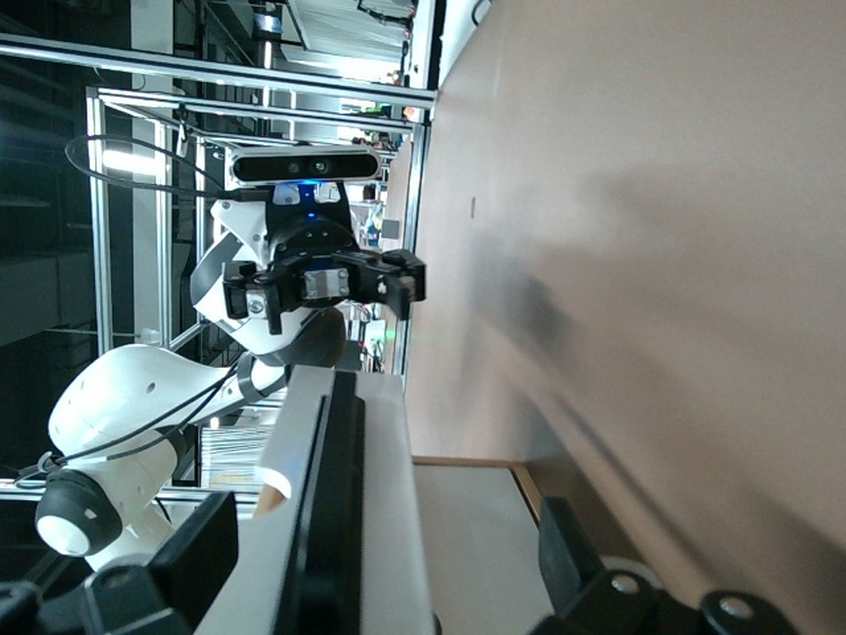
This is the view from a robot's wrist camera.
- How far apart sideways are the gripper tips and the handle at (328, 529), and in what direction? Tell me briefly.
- 0.026 m to the left, more or less.
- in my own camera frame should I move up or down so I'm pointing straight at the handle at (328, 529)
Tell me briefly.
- Needs to go down.
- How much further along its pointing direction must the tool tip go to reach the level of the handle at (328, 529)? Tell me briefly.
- About 0.028 m, forward only.
